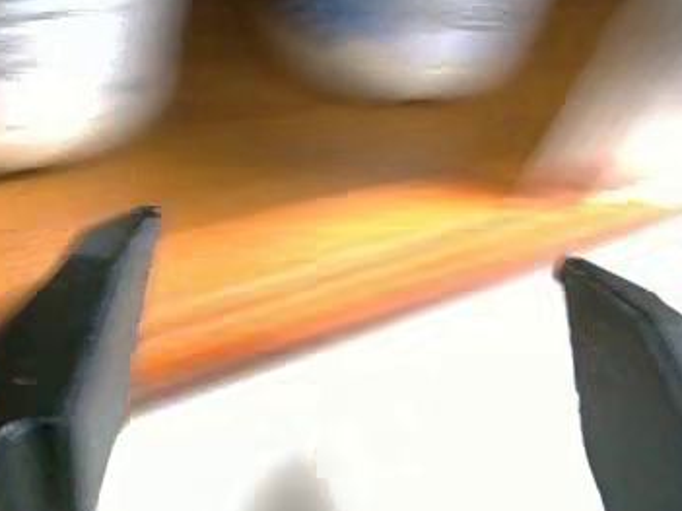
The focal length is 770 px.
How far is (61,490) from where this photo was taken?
0.242ft

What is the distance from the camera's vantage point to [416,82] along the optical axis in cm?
16.3

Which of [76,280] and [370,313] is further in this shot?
[370,313]

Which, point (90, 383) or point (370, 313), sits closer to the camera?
point (90, 383)

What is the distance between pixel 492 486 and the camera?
0.470 feet

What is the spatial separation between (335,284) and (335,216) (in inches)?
0.60

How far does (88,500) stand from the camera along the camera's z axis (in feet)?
0.26

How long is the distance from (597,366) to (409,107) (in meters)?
0.09

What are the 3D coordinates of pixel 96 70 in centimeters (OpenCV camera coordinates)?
(-3.9, -2.9, 11.8)

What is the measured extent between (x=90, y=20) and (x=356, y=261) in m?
0.07

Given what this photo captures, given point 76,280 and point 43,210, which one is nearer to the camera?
point 76,280

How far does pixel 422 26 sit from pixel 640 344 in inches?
3.34

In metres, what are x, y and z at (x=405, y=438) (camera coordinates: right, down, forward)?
(0.012, 0.034, 0.145)

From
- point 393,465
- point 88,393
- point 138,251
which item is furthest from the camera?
point 393,465

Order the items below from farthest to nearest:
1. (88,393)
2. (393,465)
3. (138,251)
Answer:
(393,465)
(138,251)
(88,393)

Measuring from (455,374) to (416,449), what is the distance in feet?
0.07

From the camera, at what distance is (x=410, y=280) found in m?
0.15

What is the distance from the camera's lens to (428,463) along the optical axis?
0.471 ft

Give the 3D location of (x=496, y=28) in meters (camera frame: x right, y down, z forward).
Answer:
(0.033, -0.048, 0.159)

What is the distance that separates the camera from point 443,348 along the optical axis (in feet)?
0.53

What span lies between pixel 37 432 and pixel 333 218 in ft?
0.29

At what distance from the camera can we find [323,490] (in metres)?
0.14

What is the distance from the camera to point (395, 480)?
140 millimetres
